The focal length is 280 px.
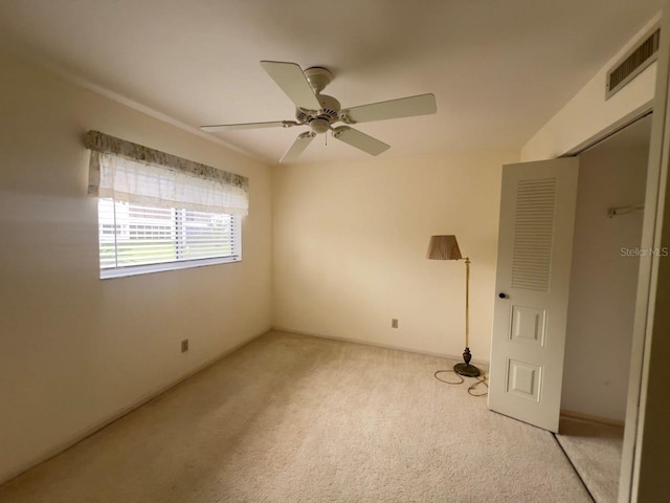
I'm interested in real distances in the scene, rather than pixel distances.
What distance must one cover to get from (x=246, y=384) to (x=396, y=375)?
1474 mm

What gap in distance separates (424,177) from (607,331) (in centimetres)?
212

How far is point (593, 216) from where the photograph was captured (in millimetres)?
2090

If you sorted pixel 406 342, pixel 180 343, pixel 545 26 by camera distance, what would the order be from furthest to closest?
pixel 406 342 > pixel 180 343 > pixel 545 26

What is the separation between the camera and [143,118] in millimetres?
2219

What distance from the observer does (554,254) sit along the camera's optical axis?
1.99 meters

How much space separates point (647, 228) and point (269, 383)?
274 cm

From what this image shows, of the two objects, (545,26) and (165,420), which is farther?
(165,420)

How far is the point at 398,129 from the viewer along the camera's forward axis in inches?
96.8

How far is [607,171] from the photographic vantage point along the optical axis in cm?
204

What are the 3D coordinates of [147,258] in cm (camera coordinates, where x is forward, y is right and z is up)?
(237, -161, -6)

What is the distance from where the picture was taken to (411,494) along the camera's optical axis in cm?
154

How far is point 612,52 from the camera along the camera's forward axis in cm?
139

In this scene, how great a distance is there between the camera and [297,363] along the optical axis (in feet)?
10.1

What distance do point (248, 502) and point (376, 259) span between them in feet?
8.38

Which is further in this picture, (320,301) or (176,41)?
(320,301)

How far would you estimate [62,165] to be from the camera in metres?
1.75

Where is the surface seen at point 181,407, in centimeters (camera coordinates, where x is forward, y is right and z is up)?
(225, -124, -126)

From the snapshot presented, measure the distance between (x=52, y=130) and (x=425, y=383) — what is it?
136 inches

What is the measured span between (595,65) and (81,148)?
10.3 ft

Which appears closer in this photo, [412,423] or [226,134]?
[412,423]

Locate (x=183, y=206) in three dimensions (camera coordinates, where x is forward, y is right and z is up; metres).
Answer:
(2.55, -1.39, 0.41)

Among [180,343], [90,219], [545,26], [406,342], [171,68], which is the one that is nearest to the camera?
[545,26]
